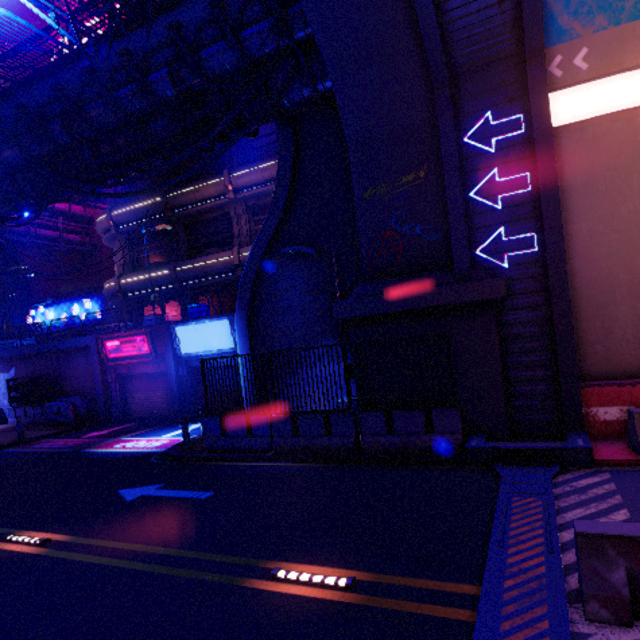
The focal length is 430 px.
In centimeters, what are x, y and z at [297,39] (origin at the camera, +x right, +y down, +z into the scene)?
(-58, -763, 1232)

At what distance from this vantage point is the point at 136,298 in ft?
101

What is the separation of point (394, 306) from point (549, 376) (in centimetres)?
412

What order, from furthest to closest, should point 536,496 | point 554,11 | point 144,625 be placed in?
point 554,11
point 536,496
point 144,625

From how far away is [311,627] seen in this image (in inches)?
183

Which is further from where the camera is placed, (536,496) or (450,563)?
(536,496)

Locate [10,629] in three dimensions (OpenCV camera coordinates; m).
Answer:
(-3.88, 3.91, 5.44)

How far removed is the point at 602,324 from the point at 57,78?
17.6 metres

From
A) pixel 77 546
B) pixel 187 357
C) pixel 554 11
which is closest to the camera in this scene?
pixel 77 546

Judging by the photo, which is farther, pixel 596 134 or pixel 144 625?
pixel 596 134

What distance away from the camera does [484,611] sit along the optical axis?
4.38 metres

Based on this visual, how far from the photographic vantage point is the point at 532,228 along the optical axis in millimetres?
10222

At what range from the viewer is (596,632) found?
12.9 ft

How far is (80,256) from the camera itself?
44149 mm

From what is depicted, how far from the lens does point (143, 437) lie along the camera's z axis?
18.1 m

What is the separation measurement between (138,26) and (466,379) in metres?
13.4

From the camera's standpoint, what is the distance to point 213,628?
4.87 meters

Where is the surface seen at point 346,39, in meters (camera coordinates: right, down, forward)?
(0.71, -6.89, 11.05)

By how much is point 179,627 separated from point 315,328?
11839 mm

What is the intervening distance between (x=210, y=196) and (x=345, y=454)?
2119cm

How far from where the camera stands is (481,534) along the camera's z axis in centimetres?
618

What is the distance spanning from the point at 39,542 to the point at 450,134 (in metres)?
12.5

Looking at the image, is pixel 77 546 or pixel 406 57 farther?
pixel 406 57
